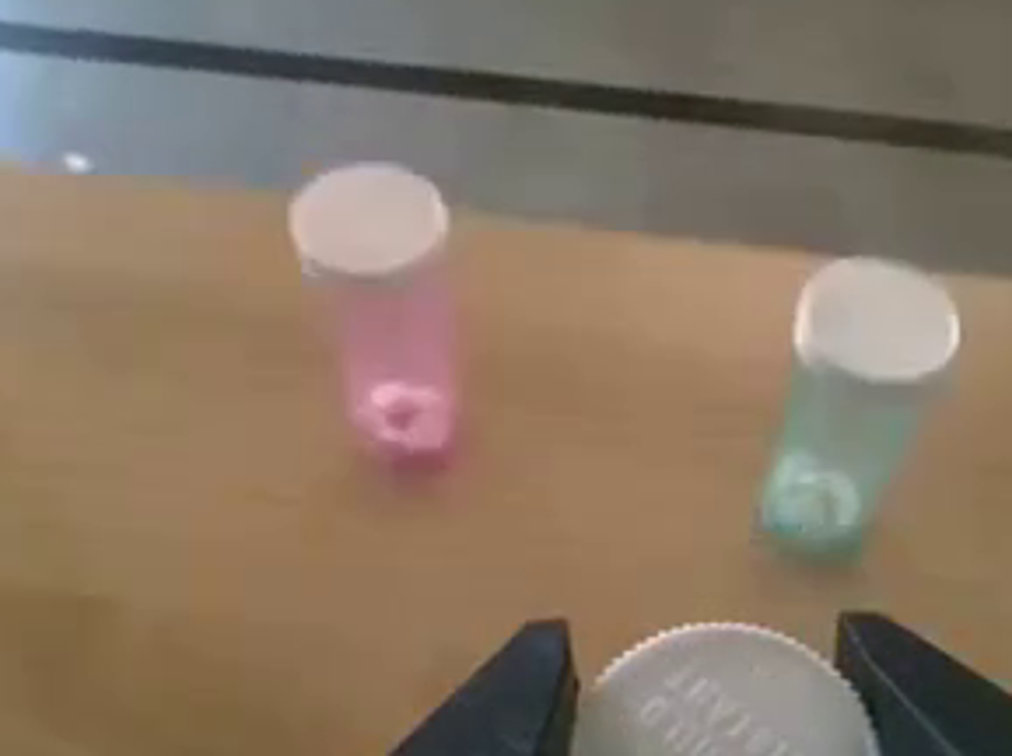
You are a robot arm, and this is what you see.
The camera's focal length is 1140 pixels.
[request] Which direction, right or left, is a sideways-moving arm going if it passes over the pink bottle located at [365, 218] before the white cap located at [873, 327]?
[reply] right
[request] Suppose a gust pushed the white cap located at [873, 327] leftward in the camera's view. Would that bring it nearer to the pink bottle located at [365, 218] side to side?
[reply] yes
